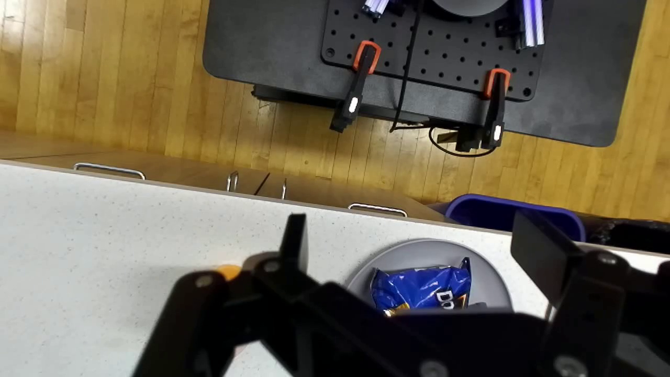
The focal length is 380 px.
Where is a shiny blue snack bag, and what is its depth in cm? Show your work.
Position in the image: (431, 287)
Edges: (372, 295), (470, 281)
Size in the image = sqrt((470 - 372)^2 + (295 - 281)^2) = 99 px
True size: about 13.5 cm
Distance from the camera = focal length * true size / size in the image = 380 * 13.5 / 99 = 51.8 cm
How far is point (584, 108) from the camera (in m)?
0.558
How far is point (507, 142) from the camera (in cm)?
147.2
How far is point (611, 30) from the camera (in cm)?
54.9
